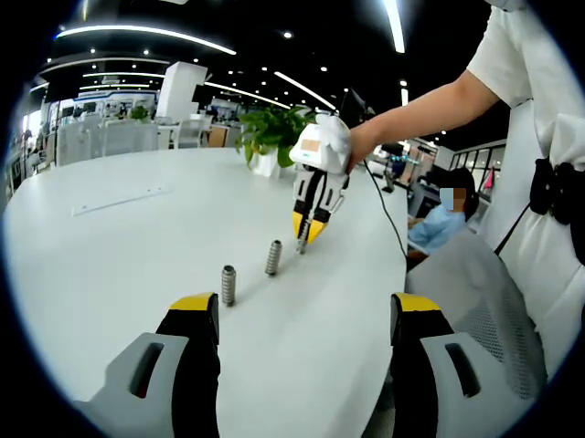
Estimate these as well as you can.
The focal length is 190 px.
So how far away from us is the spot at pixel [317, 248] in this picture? ~37.6 centimeters.
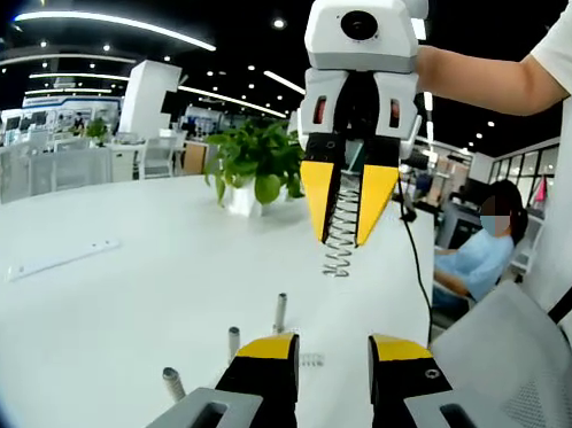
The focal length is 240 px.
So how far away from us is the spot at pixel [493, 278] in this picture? ~70.2 centimeters.
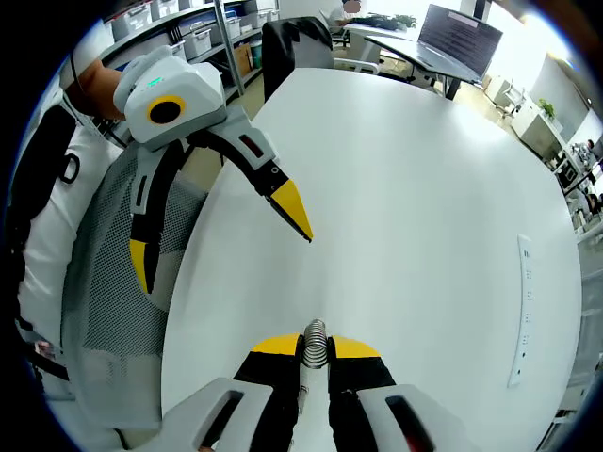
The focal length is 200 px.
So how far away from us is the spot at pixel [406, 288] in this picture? ~22.0 centimeters.
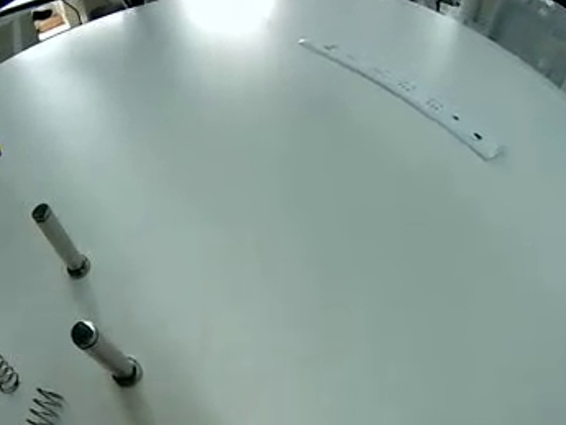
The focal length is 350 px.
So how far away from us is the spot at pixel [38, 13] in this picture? ~209.2 centimeters.
